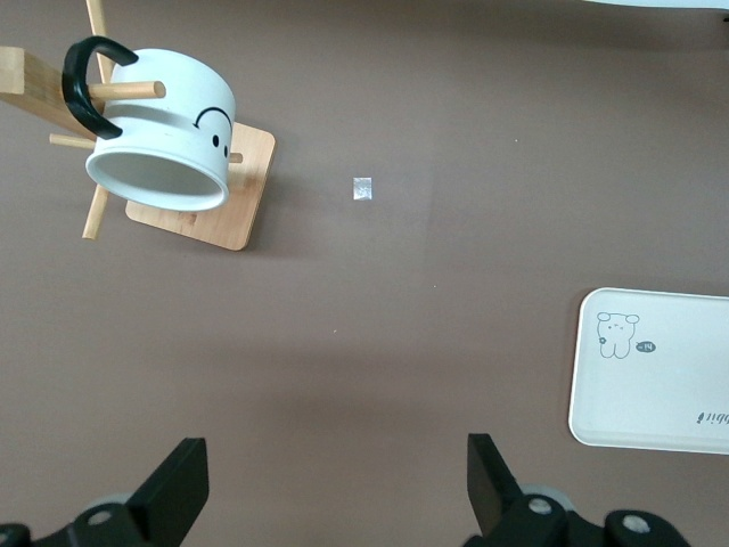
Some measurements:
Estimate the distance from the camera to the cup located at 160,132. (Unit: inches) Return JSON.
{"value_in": 11.3}
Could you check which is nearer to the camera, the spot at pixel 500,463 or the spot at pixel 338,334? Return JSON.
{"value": "spot at pixel 500,463"}
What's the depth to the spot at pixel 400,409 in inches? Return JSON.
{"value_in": 23.8}
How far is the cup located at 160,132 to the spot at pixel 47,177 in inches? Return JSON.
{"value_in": 15.9}
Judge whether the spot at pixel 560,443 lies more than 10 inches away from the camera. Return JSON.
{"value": true}
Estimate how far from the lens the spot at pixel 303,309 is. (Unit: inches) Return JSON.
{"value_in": 23.3}
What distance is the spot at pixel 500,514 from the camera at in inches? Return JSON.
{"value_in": 4.5}
